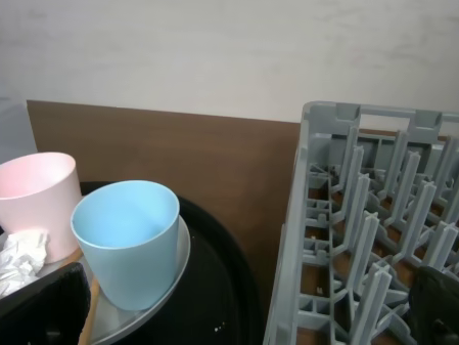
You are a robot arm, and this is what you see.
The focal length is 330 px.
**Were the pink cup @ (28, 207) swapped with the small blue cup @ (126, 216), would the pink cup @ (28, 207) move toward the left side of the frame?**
No

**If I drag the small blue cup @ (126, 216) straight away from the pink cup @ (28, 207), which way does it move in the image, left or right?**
Right

